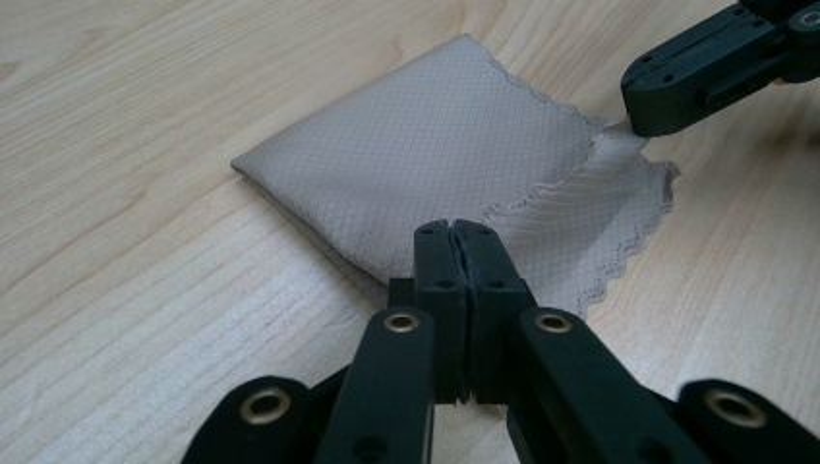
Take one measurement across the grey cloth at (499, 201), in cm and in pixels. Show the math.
Actual size ≈ 13.0 cm
Opposite edges: (329, 106), (623, 270)
Apparent size = √((623 - 329)² + (270 - 106)²) = 337 px
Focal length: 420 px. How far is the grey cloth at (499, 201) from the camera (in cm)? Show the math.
Depth = focal length × actual size / apparent size = 420 × 13.0 / 337 = 16.2 cm
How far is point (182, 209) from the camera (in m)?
0.146
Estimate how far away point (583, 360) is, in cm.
6.1
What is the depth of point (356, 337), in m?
0.128
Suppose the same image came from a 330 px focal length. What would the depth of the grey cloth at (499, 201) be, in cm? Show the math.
Depth = focal length × actual size / apparent size = 330 × 13.0 / 337 = 12.7 cm
